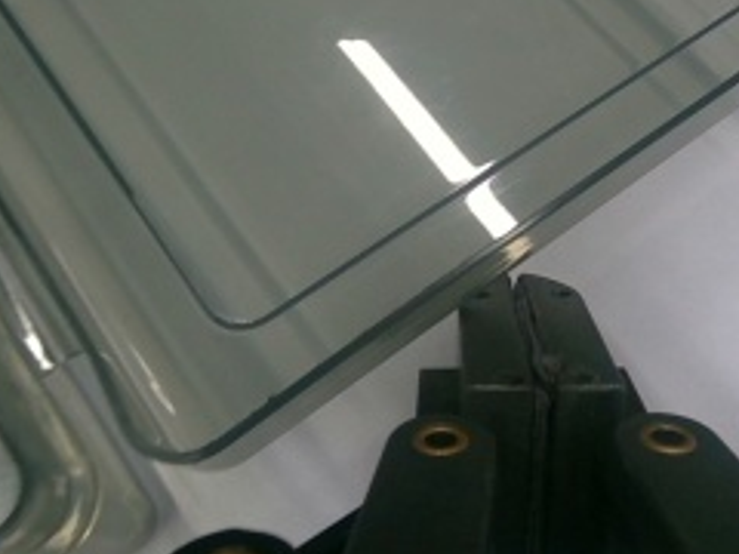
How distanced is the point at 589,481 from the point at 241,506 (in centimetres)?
5.4

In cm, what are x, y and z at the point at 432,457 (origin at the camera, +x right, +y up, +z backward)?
(0.7, -1.9, -6.9)

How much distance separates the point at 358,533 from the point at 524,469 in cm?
2.7

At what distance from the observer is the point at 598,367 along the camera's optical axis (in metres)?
0.08

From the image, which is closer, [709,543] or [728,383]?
[709,543]

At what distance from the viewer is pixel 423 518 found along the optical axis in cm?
6.0

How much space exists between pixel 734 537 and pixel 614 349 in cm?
6.0

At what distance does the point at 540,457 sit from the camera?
78mm

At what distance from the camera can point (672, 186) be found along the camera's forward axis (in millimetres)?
124

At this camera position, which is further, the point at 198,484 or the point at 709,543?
the point at 198,484

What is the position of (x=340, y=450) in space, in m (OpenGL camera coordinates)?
(-0.004, -0.026, -0.099)

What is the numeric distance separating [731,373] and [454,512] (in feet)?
0.24

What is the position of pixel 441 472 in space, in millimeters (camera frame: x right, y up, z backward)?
(7, -20, -67)

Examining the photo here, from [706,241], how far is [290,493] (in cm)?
8.6

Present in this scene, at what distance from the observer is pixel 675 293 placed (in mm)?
115

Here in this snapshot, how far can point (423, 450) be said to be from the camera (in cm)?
7.0

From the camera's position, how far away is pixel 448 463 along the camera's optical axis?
0.07m

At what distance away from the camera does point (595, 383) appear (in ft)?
0.25

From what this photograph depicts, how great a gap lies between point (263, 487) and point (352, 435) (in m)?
0.02

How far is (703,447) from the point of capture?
0.219 ft
